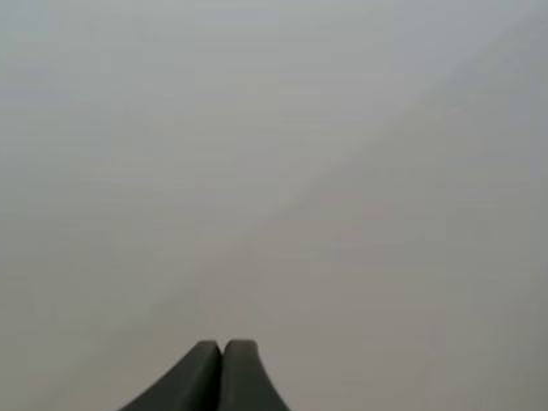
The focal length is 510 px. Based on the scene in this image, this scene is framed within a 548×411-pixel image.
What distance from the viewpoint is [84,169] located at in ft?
1.16

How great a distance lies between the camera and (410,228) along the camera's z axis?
38.8 centimetres

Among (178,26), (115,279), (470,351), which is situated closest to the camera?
(178,26)

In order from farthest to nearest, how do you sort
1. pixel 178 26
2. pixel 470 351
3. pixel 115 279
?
pixel 470 351 → pixel 115 279 → pixel 178 26

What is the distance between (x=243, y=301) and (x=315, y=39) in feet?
0.65

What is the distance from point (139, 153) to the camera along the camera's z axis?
353 millimetres

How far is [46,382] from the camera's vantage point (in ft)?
1.28

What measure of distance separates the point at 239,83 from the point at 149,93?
6.1 centimetres

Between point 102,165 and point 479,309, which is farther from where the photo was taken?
point 479,309

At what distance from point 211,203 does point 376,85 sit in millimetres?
143

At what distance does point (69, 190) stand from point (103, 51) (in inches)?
3.83

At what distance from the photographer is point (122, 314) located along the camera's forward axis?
0.38 metres

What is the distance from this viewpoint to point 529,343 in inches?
16.78

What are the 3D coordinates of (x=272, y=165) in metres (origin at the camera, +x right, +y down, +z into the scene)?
(-0.001, -0.028, 0.365)

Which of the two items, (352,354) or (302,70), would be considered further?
(352,354)

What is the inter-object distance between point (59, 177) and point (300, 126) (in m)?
0.17

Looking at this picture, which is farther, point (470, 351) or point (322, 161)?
point (470, 351)

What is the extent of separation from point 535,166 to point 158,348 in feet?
1.06

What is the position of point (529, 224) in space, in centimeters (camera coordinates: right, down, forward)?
(20.2, 1.5, 39.6)

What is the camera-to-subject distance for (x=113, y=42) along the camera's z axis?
332 mm

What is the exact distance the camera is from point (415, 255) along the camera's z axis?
1.293 feet

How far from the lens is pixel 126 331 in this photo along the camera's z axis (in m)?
0.39

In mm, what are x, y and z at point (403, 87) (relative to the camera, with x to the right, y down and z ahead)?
(91, -83, 359)
